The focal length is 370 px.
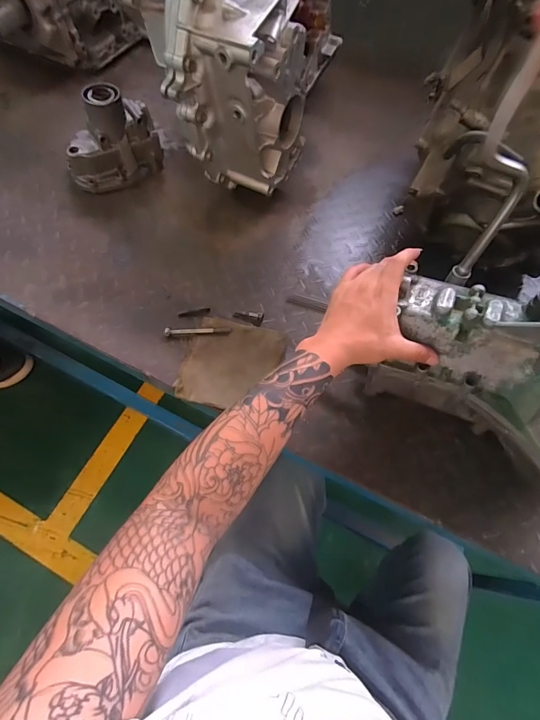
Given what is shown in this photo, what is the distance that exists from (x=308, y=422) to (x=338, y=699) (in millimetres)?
289

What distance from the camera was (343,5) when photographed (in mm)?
1998

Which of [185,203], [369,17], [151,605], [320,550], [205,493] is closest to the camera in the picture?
[151,605]

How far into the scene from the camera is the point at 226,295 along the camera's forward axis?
632 mm

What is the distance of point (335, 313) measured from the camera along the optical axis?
43.4 centimetres

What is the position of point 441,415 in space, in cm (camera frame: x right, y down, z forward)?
(25.1, 8.1, 54.6)

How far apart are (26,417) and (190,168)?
1.050 metres

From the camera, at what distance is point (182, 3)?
1.524ft

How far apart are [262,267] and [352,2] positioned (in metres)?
2.230

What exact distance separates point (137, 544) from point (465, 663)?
1294 millimetres

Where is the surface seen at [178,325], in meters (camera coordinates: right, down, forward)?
(-0.147, -0.056, 0.597)

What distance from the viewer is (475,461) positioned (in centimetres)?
52.5

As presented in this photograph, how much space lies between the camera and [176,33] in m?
0.483

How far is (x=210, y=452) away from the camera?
1.126 ft

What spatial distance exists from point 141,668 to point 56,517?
1032 mm

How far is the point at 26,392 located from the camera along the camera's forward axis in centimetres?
130.0

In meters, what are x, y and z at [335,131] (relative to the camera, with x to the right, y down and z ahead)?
(0.147, -0.510, 0.836)

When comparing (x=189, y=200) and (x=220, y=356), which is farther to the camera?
(x=189, y=200)

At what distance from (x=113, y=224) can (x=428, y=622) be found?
0.854 m

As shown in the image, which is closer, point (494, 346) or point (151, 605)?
point (151, 605)

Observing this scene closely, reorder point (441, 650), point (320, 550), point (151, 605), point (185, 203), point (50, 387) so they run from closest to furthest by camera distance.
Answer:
1. point (151, 605)
2. point (441, 650)
3. point (185, 203)
4. point (320, 550)
5. point (50, 387)

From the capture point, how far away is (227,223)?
0.699 m

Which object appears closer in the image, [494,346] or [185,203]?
[494,346]
